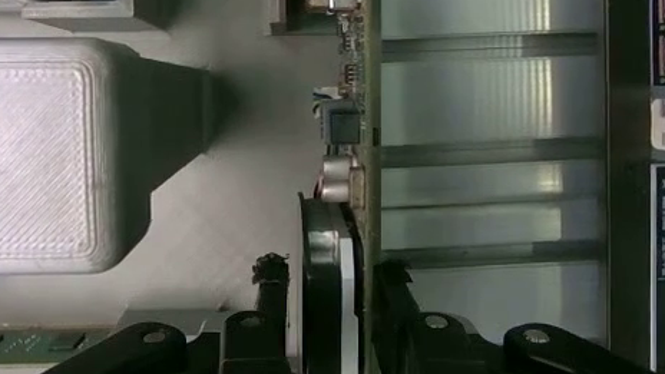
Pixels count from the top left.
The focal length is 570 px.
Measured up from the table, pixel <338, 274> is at 80 millimeters.
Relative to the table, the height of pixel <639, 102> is 16 millimeters.
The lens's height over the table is 207 millimeters.
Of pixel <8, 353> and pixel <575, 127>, pixel <575, 127> is lower.
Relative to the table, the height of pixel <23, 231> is 142 millimeters.
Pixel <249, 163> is 0 millimeters above the table.
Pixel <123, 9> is 39 millimeters above the table.
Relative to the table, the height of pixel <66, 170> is 142 millimeters.
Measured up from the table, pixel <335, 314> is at 81 millimeters.
